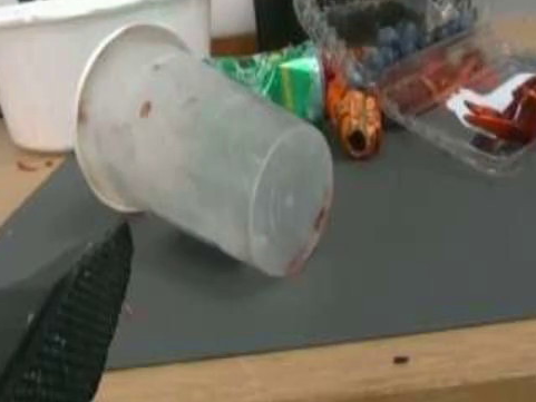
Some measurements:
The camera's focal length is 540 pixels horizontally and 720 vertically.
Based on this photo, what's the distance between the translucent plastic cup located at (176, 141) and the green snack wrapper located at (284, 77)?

16.0 centimeters.

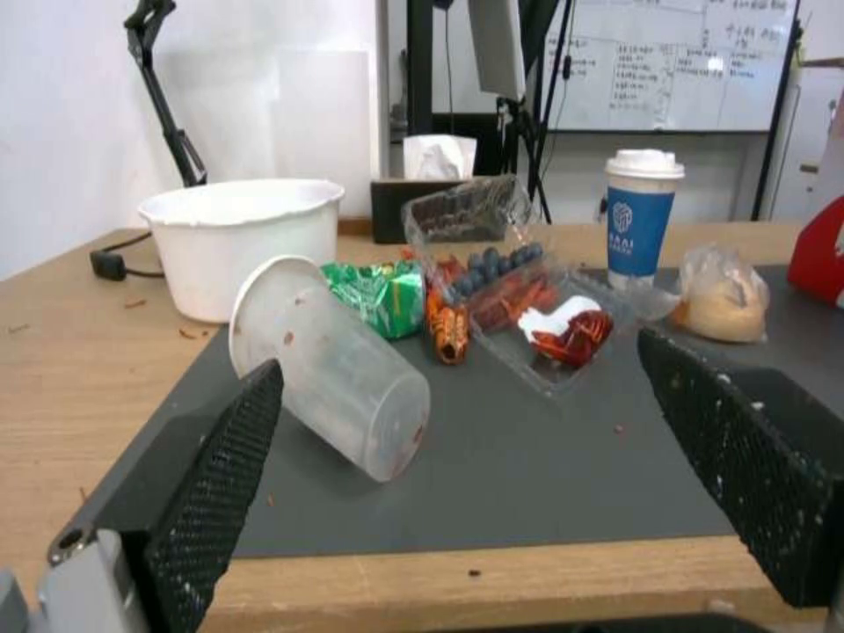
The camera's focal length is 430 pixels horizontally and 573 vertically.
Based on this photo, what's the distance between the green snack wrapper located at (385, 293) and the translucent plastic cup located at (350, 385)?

16.4 centimeters.

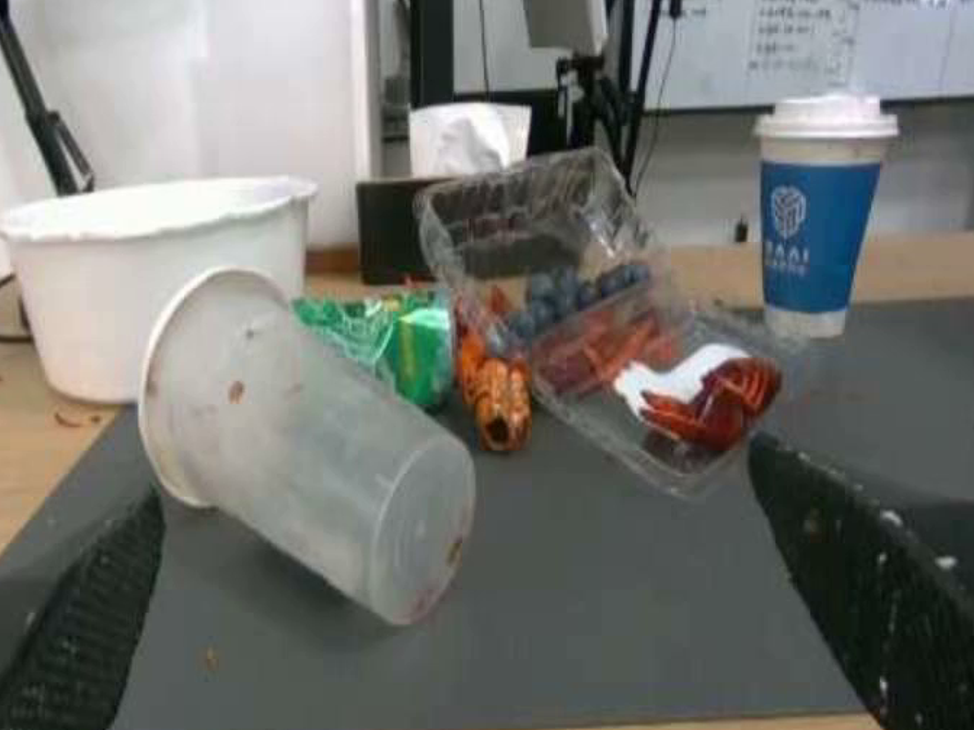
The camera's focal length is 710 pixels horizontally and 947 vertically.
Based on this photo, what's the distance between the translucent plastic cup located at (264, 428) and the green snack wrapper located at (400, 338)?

15.5 centimeters.

